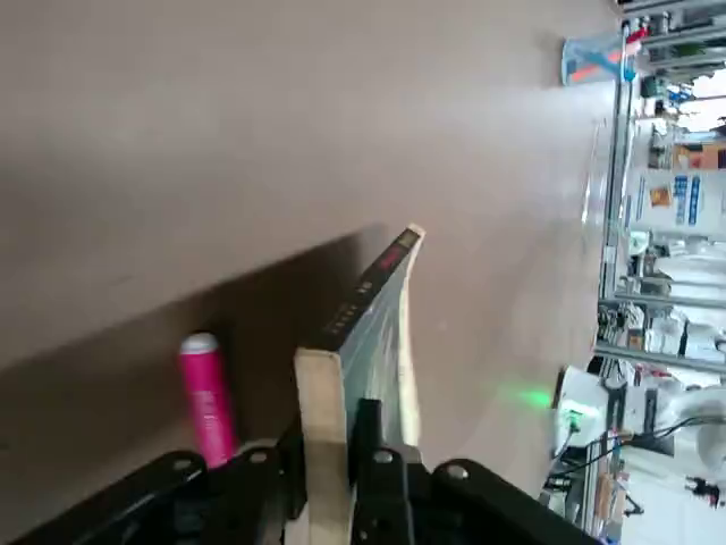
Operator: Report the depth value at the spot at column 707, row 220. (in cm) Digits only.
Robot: 108.9
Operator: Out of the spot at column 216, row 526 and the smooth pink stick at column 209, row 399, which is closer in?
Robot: spot at column 216, row 526
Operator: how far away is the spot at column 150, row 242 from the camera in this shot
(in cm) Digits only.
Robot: 18.7
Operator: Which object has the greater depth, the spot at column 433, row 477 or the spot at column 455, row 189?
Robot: spot at column 455, row 189
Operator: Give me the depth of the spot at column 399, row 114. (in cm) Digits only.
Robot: 34.6
